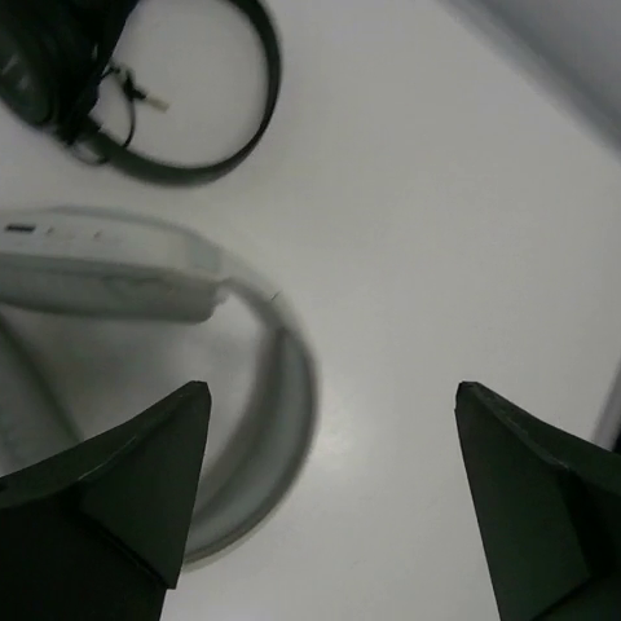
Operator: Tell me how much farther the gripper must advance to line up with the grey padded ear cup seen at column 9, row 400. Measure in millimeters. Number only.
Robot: 39
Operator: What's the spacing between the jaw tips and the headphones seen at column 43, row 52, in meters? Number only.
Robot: 0.239
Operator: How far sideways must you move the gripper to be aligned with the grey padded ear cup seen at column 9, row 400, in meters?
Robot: left: 0.145
